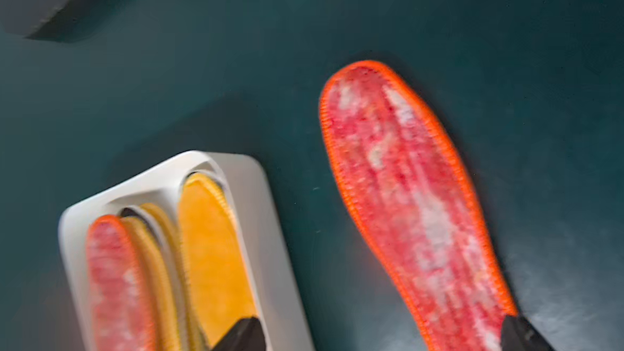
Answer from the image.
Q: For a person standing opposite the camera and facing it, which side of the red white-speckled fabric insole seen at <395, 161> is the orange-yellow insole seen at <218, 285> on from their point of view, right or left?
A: right
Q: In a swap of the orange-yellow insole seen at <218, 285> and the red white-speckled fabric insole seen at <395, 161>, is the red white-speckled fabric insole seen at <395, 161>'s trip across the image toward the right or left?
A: left
